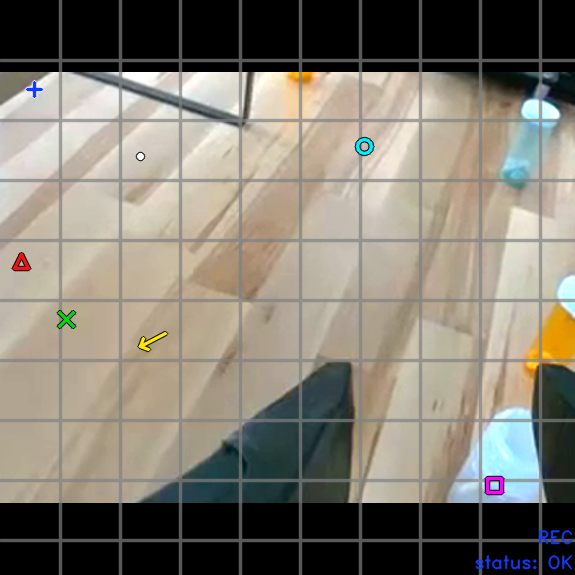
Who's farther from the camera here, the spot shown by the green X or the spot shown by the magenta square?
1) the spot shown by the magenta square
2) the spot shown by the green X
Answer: 2
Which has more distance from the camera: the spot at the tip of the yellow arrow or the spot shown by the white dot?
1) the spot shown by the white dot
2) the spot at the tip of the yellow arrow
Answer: 1
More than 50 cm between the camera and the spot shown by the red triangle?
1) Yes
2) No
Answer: 2
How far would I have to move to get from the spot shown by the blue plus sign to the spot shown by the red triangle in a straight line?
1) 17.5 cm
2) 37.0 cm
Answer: 1
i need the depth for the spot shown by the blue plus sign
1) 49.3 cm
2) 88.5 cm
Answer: 1
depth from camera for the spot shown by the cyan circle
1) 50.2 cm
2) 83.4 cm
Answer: 1
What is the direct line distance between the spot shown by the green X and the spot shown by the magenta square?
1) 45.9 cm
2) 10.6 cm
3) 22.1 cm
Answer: 3
